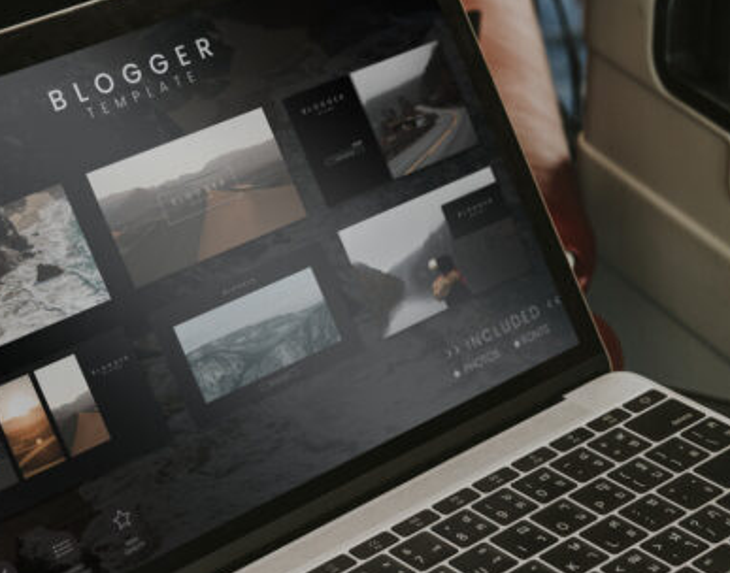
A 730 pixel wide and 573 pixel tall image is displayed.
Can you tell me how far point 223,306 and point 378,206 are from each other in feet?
0.25

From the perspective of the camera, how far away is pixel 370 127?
0.61 metres

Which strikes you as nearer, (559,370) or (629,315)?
(559,370)

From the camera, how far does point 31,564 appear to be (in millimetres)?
536

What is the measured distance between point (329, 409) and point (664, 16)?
262 millimetres

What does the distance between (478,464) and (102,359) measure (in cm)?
15

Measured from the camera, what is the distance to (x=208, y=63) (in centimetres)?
59

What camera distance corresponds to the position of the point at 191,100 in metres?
0.58

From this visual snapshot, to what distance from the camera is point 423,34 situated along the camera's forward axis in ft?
2.06

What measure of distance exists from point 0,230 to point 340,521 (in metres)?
0.16

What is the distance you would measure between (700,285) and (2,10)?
342 millimetres

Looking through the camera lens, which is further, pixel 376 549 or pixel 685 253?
pixel 685 253

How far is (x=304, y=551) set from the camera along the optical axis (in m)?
0.57

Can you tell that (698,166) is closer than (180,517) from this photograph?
No

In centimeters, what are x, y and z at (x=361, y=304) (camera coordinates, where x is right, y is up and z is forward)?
(0, -1, 60)

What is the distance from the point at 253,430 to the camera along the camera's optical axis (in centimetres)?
58

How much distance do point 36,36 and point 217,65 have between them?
0.07 metres

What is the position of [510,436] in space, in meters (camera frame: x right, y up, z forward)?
(0.06, -0.06, 0.62)

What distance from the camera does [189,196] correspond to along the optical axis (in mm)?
576

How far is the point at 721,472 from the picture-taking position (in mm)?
577

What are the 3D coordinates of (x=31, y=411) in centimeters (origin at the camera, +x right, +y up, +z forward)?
(-11, -4, 54)
